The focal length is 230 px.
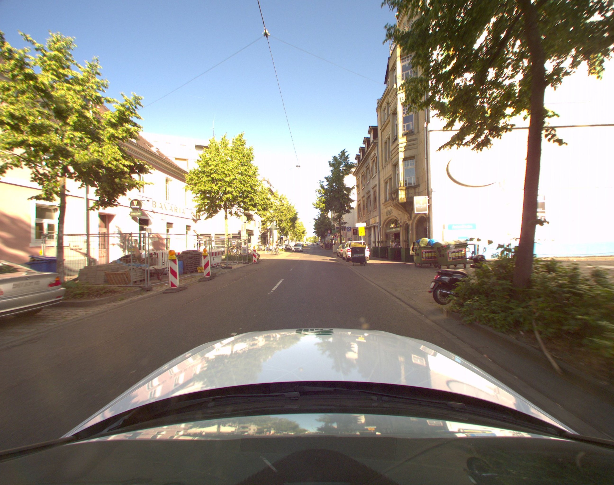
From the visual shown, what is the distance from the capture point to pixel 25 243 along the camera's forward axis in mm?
9964

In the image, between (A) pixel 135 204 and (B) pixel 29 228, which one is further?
(A) pixel 135 204

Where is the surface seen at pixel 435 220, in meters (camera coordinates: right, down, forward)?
(7.49, -1.21, 13.80)

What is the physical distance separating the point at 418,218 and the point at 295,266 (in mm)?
9206

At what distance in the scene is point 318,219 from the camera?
7994 cm

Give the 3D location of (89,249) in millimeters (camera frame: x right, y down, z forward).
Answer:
(-12324, 487, 12760)

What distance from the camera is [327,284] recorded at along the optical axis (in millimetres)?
8618

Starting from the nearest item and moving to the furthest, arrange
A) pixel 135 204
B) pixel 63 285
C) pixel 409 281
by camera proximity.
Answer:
pixel 63 285 → pixel 409 281 → pixel 135 204

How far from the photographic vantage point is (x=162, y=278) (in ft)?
32.9

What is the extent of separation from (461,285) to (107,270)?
11.5m

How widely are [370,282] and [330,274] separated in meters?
2.78

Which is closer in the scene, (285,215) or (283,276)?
(283,276)

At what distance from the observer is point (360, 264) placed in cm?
1573

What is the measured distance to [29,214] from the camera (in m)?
10.1

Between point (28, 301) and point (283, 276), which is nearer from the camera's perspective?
point (28, 301)

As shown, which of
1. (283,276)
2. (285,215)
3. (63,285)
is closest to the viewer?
(63,285)

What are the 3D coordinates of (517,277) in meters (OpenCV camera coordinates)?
(3.51, 0.61, 3.91)

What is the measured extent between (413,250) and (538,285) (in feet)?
35.1

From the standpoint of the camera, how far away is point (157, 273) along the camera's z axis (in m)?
9.80

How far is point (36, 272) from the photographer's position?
4935mm

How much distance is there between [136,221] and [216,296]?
1353 cm

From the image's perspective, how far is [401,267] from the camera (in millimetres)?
13203

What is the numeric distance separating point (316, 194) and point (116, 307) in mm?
24912
